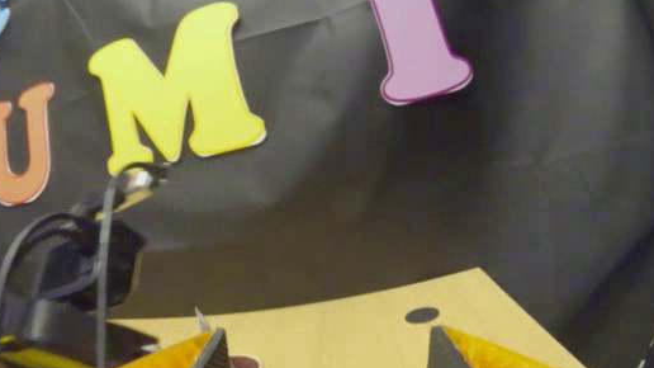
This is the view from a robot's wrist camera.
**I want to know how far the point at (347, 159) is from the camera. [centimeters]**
Its depth is about 66.6 cm.

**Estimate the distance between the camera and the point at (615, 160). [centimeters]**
That's 57.5 cm.

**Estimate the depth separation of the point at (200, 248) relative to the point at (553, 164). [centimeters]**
Depth difference is 12.8 cm.

